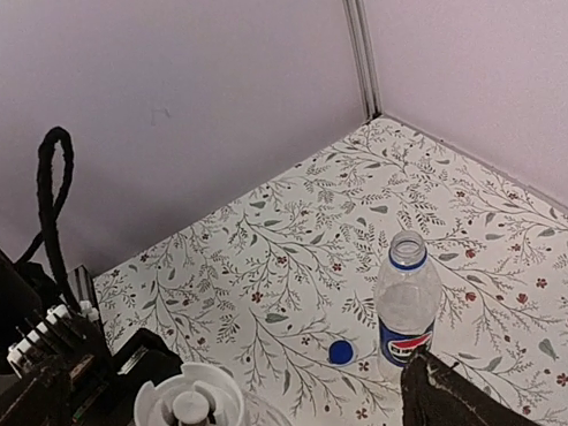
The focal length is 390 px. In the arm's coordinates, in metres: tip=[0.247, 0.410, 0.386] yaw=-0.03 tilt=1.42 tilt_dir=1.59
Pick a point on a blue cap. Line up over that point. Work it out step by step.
Blue cap: at (340, 351)
Spot straight below the gripper: (246, 391)
Error right in the image: about 0.022 m
Error up in the image: about 0.198 m
Image right, in the arm's axes = (cos(yaw), sin(yaw)) = (cos(-0.03), sin(-0.03)) = (1.000, -0.030)
Image up, in the arm's axes = (-sin(yaw), cos(yaw)) = (0.030, 1.000)
Move = error right * image right + error up * image up = 0.022 * (1.000, -0.030) + 0.198 * (0.030, 1.000) = (0.028, 0.197) m
New position = tip + move = (0.247, 0.410) + (0.028, 0.197) = (0.275, 0.607) m
Distance to move = sqrt(0.028^2 + 0.197^2) = 0.199 m
Lined up before the move (within 0.02 m)? 0.199 >= 0.02, so no
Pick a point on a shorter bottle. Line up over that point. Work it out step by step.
Shorter bottle: at (409, 286)
Spot straight below the gripper: (246, 391)
Error right in the image: about 0.089 m
Error up in the image: about 0.134 m
Image right, in the arm's axes = (cos(yaw), sin(yaw)) = (cos(-0.03), sin(-0.03)) = (1.000, -0.030)
Image up, in the arm's axes = (-sin(yaw), cos(yaw)) = (0.030, 1.000)
Move = error right * image right + error up * image up = 0.089 * (1.000, -0.030) + 0.134 * (0.030, 1.000) = (0.093, 0.131) m
New position = tip + move = (0.247, 0.410) + (0.093, 0.131) = (0.340, 0.541) m
Distance to move = sqrt(0.093^2 + 0.131^2) = 0.161 m
Lined up before the move (within 0.02 m)? 0.161 >= 0.02, so no
